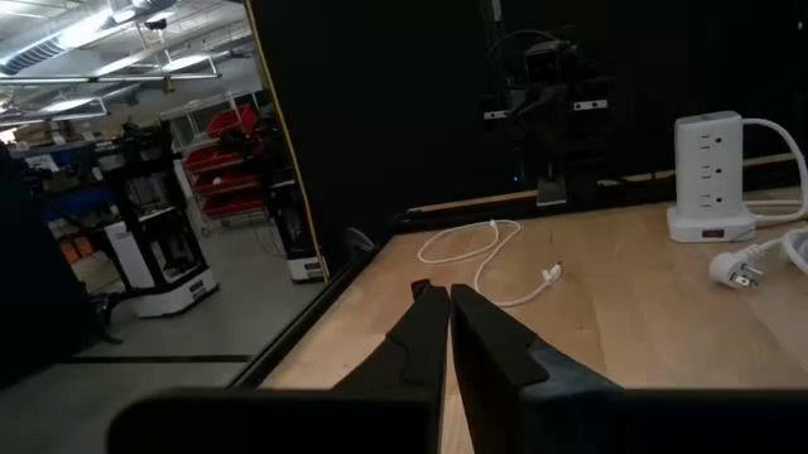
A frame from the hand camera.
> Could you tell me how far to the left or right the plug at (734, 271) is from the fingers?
About 12.1 inches to the right, I think.
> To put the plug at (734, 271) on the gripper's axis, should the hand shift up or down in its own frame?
It's down in the gripper's frame.
